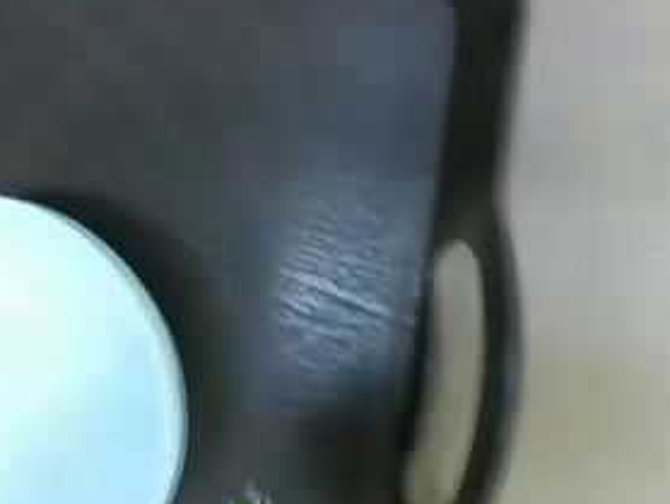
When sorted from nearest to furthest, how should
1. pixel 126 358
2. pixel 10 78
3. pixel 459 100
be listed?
pixel 126 358
pixel 459 100
pixel 10 78

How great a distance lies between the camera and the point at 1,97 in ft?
0.947

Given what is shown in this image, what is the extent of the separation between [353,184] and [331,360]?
55 millimetres

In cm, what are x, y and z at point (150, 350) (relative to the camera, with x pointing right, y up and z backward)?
(-4.8, -2.5, -22.4)

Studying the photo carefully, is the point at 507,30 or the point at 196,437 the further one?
the point at 196,437

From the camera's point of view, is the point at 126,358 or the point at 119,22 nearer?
the point at 126,358

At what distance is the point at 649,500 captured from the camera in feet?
0.856

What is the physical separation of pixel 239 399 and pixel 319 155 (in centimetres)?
8.1

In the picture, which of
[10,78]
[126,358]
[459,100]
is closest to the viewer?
[126,358]

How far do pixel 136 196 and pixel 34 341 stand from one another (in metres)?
0.068

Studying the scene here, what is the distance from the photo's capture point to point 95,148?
0.283m

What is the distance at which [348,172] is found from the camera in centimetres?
27.0

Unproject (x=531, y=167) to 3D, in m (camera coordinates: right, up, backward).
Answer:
(0.060, 0.026, -0.265)

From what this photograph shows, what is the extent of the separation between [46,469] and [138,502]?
28 mm

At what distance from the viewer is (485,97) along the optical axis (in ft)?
0.808

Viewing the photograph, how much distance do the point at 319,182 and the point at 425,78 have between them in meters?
0.046

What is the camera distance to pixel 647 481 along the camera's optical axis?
0.261 m

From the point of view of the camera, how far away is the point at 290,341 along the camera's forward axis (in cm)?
27.4

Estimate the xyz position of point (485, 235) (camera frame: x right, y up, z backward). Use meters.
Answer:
(0.042, 0.005, -0.240)

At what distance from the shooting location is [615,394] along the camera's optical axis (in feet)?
0.860

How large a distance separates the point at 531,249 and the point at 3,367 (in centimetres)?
16.0

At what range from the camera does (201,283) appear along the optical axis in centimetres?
27.8
